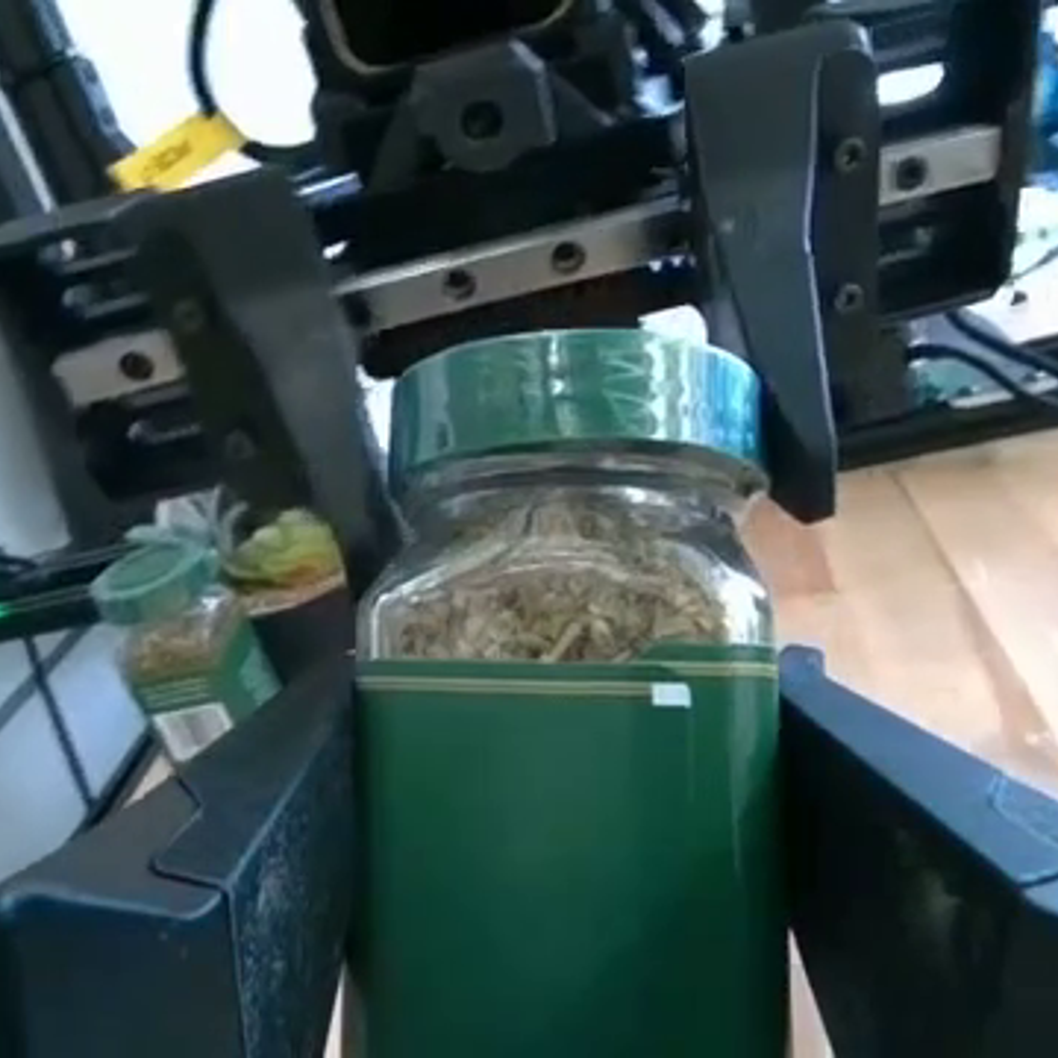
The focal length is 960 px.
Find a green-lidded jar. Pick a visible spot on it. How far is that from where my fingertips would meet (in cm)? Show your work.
Where the fingertips would meet: pixel (559, 696), depth ≈ 10.9 cm
Green-lidded jar: pixel (571, 915), depth ≈ 8.1 cm
Forward = object depth - fingertip depth = 8.1 - 10.9 = -2.8 cm
Right of the fingertips ≈ -0.2 cm
Down from the fingertips ≈ 1.4 cm
Distance = √(forward² + right² + down²) = √((-2.8)² + (-0.2)² + 1.4²) = 3.1 cm
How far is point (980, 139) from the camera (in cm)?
16.0
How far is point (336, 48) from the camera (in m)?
0.165
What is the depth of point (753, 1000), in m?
0.082
